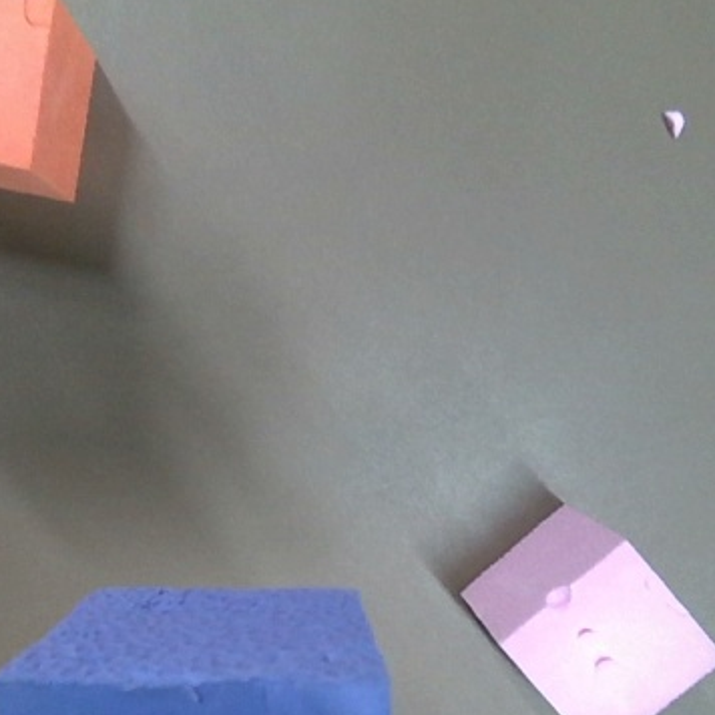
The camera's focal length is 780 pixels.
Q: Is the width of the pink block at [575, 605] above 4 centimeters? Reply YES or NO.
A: YES
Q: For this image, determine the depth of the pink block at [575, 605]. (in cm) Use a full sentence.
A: From where the picture was taken, the pink block at [575, 605] is about 28.1 centimeters away.
